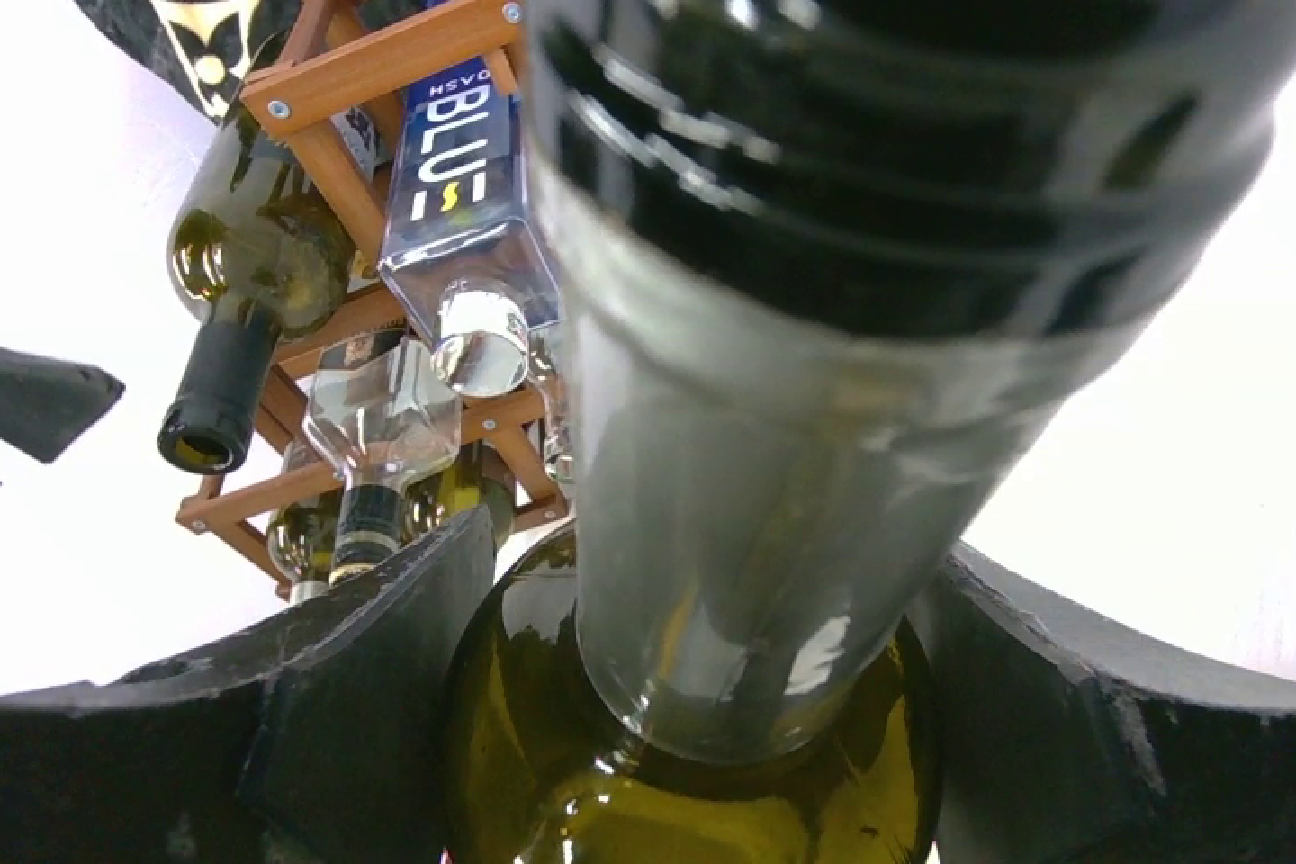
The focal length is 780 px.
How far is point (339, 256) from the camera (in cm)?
36.2
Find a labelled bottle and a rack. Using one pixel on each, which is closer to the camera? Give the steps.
Labelled bottle: pixel (386, 413), depth ≈ 40.7 cm
Rack: pixel (344, 67), depth ≈ 30.5 cm
Compare the depths: 30.5 < 40.7
Answer: rack
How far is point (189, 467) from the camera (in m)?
0.295
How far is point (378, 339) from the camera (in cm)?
42.4
